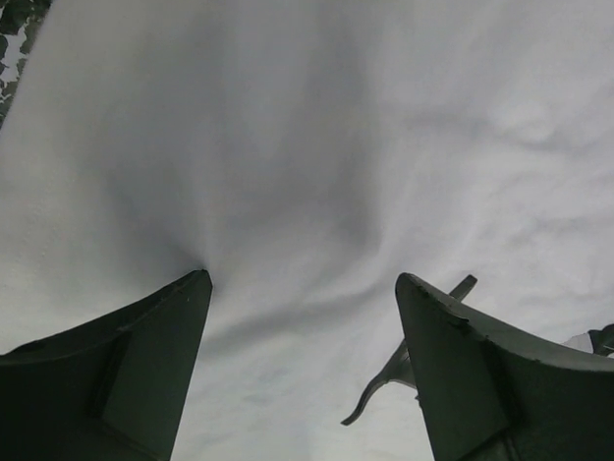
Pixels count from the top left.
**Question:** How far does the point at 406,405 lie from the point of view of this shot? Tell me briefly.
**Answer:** In camera coordinates, the point at 406,405 has a depth of 0.248 metres.

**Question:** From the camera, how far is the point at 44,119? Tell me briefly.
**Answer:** Seen from the camera, the point at 44,119 lies at a depth of 0.108 metres.

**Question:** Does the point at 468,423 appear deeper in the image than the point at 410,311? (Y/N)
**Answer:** N

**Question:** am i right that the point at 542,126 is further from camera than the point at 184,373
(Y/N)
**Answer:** Y

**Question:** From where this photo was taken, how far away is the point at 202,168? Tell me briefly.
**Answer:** From where the picture was taken, the point at 202,168 is about 0.129 metres away.

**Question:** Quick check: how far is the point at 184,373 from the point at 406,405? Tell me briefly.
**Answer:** The distance of the point at 184,373 from the point at 406,405 is about 0.176 metres.

